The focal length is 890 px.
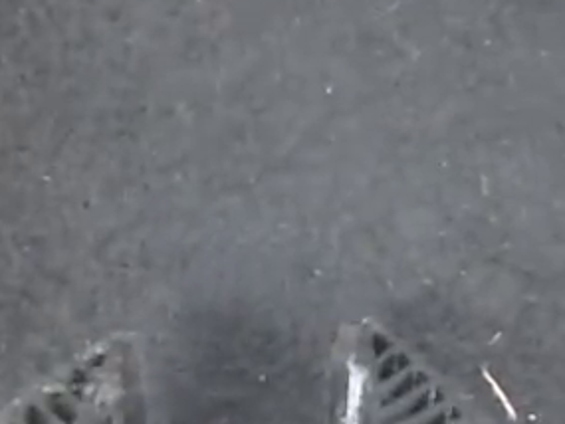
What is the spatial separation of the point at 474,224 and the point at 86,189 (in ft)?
0.199

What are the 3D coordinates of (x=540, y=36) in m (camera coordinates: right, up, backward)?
(0.041, 0.028, -0.145)

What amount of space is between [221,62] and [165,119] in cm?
1.2

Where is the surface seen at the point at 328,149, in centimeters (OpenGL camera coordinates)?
(0.7, 1.0, -14.0)

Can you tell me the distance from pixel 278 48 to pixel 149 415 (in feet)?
0.197

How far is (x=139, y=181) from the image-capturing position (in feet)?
0.450

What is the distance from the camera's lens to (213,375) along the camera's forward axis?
135 millimetres

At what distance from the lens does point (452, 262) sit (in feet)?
0.460

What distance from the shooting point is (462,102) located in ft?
0.468

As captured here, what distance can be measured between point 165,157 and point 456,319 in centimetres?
5.2

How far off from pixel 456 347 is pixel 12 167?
0.074 metres

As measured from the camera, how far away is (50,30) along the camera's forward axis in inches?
5.44

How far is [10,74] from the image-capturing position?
137 mm

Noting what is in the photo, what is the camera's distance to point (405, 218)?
0.140 meters

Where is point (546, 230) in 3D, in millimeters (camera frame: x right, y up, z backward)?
(41, -3, -142)

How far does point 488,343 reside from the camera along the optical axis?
0.457 feet

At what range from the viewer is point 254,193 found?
0.139 m
